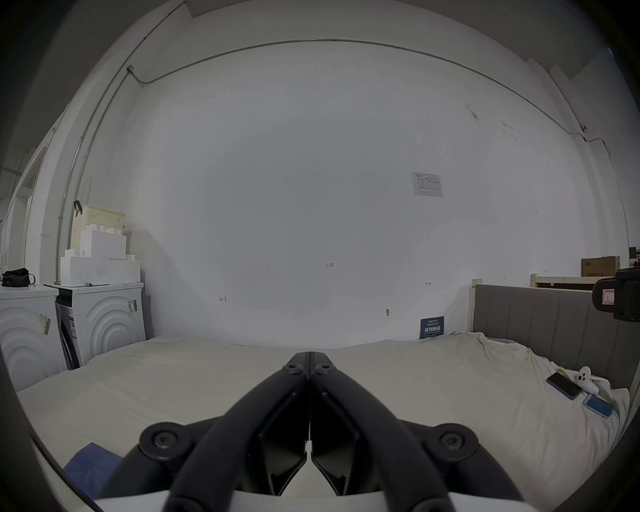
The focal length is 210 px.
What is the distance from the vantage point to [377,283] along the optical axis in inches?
45.78

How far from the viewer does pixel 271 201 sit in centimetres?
119.7

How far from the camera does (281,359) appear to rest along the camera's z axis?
90.5cm

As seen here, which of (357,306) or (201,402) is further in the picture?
(357,306)

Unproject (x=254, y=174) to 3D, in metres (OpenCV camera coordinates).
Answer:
(-0.407, -0.516, 1.209)

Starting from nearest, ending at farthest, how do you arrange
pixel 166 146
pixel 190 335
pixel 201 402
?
pixel 201 402 → pixel 190 335 → pixel 166 146

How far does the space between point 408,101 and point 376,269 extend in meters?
1.347

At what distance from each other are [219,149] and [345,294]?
1.277m

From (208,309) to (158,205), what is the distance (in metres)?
0.864

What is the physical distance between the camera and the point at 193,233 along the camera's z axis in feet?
3.883

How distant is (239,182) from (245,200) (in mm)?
138

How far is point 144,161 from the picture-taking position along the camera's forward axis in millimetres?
1226

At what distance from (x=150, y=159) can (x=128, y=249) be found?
0.763 m

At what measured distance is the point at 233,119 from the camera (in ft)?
4.073

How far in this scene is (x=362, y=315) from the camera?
3.758 feet

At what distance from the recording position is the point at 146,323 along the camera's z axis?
1131 mm

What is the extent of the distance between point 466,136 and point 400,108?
594mm

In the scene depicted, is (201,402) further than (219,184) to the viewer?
No

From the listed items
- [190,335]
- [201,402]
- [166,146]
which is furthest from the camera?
[166,146]

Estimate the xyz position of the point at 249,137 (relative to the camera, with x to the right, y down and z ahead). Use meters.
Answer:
(-0.469, -0.817, 1.228)

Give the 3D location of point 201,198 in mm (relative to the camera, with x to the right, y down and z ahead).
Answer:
(-777, -389, 1200)

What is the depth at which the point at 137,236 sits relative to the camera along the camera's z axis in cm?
118.4
